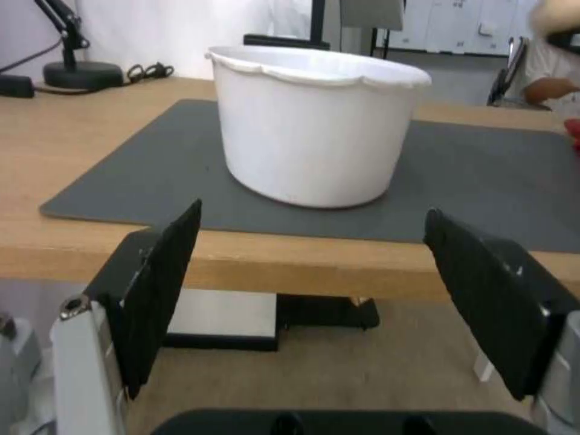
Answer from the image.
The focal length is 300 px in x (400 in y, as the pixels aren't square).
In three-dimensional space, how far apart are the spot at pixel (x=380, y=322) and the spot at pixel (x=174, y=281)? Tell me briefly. It's about 1.330m.
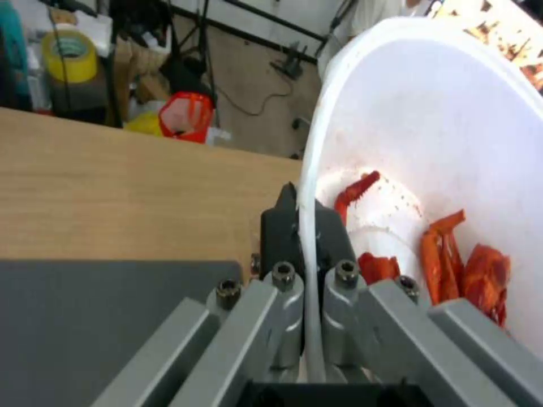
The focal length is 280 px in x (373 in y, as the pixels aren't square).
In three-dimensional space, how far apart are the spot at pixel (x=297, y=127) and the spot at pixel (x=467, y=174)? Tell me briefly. It's about 2.084m.
